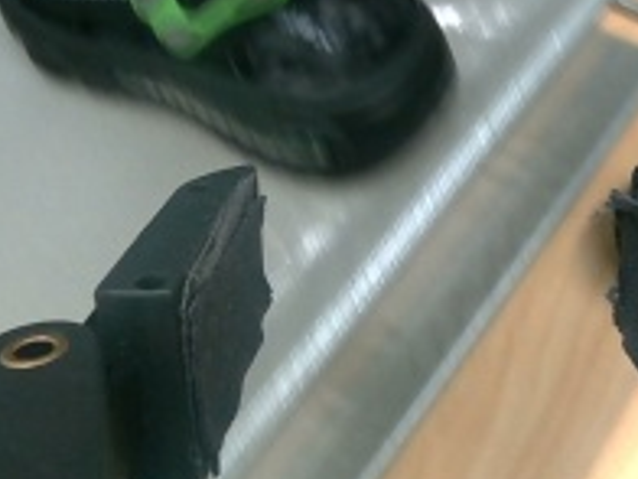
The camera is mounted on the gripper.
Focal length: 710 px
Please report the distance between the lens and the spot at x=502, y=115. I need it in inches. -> 8.5 inches
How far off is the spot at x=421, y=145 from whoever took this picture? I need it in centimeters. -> 21.6 centimeters
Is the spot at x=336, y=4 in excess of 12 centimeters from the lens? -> yes
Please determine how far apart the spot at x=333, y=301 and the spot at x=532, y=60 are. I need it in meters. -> 0.104 meters
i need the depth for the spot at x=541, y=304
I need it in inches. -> 15.1 inches
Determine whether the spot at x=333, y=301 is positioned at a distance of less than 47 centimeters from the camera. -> yes
